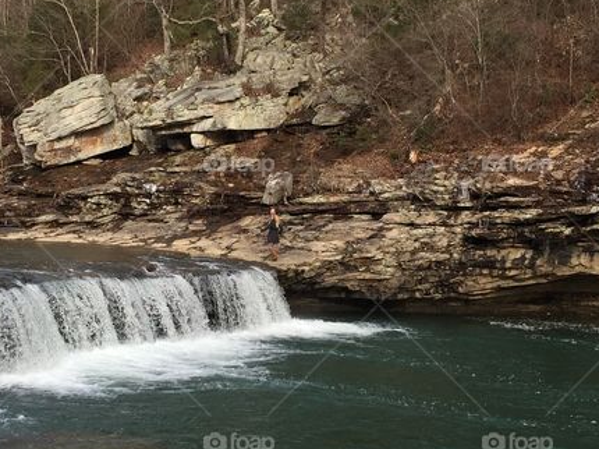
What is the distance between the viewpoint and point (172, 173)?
25.2 metres

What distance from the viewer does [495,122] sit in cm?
2361

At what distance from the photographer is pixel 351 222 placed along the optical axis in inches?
858

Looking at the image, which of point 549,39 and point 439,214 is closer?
point 439,214

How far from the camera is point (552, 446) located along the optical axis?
37.9ft

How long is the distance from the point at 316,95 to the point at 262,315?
888 cm

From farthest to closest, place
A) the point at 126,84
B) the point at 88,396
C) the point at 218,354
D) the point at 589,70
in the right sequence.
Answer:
the point at 126,84 → the point at 589,70 → the point at 218,354 → the point at 88,396

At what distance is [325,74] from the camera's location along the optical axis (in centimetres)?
2672

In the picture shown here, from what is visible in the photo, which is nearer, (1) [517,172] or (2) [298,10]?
(1) [517,172]

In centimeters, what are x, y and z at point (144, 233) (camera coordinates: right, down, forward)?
(-443, 26, 2430)

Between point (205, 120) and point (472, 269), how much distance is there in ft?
31.5

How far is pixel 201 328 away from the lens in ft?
59.6

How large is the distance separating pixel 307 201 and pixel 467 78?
20.3 feet

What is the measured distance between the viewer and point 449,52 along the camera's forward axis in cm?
2576

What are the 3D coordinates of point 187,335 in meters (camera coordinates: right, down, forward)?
(-2.35, 2.31, 17.84)

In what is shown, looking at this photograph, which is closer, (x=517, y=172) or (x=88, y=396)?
(x=88, y=396)

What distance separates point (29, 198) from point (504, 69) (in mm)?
14873

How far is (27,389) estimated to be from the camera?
1344 cm

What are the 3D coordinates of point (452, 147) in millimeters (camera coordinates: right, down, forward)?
(3949, -2014, 23266)

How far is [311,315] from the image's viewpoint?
2166cm

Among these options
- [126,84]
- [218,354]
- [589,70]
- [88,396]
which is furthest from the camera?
[126,84]

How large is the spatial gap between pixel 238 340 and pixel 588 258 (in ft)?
27.1

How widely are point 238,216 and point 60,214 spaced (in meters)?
6.25
